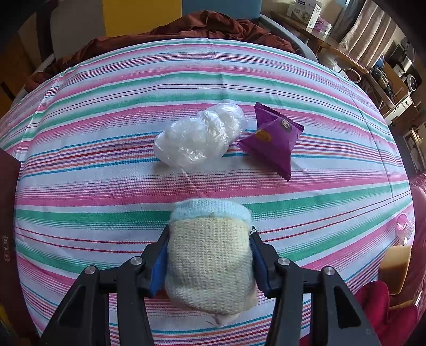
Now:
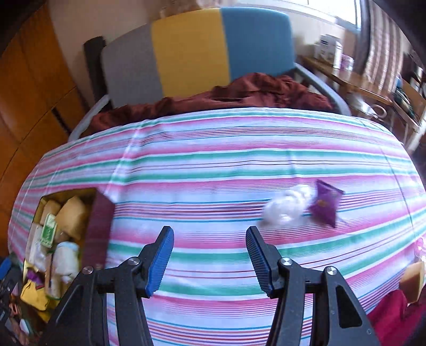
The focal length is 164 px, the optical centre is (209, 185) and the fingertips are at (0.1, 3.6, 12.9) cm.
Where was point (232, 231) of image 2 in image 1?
[113, 178]
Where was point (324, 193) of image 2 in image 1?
[268, 122]
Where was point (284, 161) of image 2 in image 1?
[211, 84]
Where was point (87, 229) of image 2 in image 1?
out of view
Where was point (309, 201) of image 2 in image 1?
[238, 130]
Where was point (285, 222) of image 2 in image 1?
[194, 162]
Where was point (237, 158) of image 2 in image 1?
[146, 84]
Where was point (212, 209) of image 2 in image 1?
[97, 149]
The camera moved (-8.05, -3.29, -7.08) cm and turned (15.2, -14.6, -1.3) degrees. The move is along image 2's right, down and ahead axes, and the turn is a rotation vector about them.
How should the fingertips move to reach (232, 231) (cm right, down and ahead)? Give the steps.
In image 1: (113, 178)
Lens distortion: too large to triangulate
Estimated depth ≈ 21.5 cm
Right of the camera = (x - centre x) * depth / focal length = (232 - 209) * 21.5 / 164 = 3.0 cm
Down from the camera = (y - centre y) * depth / focal length = (231 - 185) * 21.5 / 164 = 6.0 cm
Offset = (right, down, depth) - fingertips = (3.0, 6.0, 21.5) - (0.1, 3.6, 12.9) = (2.9, 2.4, 8.6) cm
Between the fingers? no
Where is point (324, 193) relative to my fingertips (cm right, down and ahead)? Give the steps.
In image 1: (268, 122)
Lens distortion: too large to triangulate
Estimated depth ≈ 19.9 cm
Right of the camera ≈ 17.0 cm
Down from the camera ≈ 1.1 cm
Offset = (right, down, depth) - fingertips = (17.0, 1.1, 19.9) - (0.1, 3.6, 12.9) = (16.9, -2.5, 7.0) cm
Between the fingers? no
